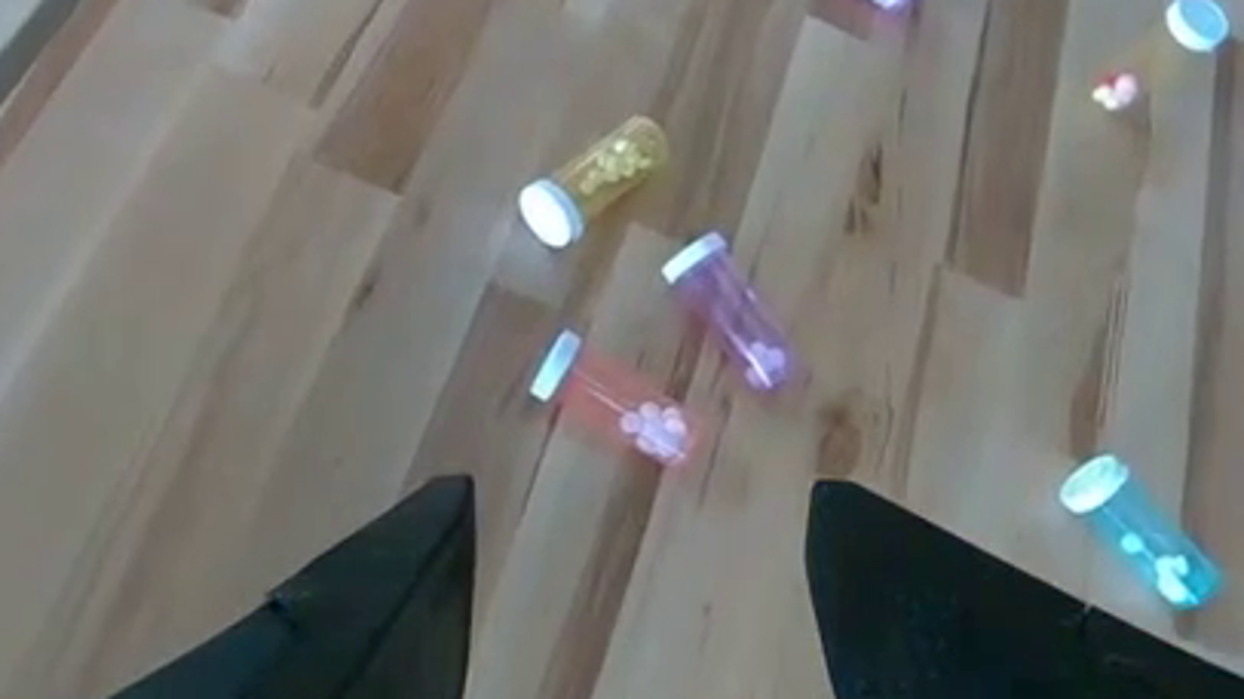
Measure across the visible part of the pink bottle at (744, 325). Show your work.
Physical size: about 6.3 cm
Edge pixels: (687, 250), (785, 380)
Apparent size = sqrt((785 - 687)^2 + (380 - 250)^2) = 163 px
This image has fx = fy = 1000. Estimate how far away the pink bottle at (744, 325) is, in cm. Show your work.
Distance from the camera = focal length * physical size / apparent size = 1000 * 6.3 / 163 = 38.7 cm
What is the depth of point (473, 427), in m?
0.362
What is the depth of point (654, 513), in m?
0.367
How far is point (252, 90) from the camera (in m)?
0.388
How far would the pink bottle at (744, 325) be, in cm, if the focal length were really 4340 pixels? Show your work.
Distance from the camera = focal length * physical size / apparent size = 4340 * 6.3 / 163 = 167.7 cm
